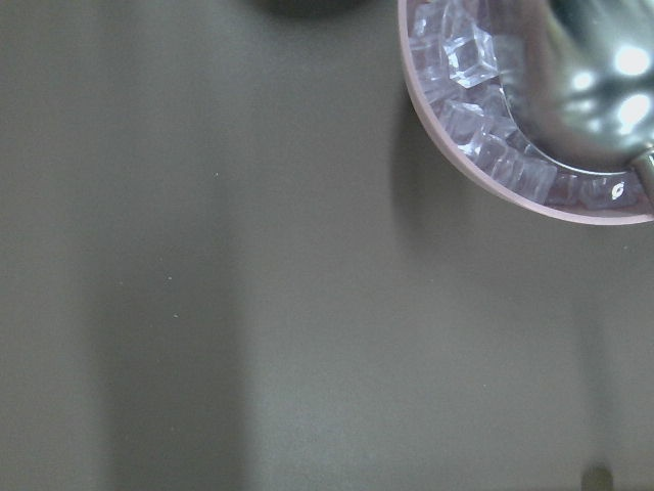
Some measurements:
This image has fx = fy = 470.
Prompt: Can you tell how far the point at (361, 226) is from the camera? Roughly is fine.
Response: The depth is 31 centimeters.

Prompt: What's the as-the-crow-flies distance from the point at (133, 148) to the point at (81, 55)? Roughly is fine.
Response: Best guess: 7 centimeters.

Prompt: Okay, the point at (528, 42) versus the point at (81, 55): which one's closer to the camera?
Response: The point at (528, 42) is closer to the camera.

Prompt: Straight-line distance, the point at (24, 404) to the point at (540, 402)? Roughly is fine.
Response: Somewhere around 34 centimeters.

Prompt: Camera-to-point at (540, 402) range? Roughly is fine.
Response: Roughly 32 centimeters from the viewpoint.

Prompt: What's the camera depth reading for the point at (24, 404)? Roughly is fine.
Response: 31 centimeters from the camera.

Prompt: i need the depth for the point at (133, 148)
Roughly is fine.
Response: The depth is 31 centimeters.

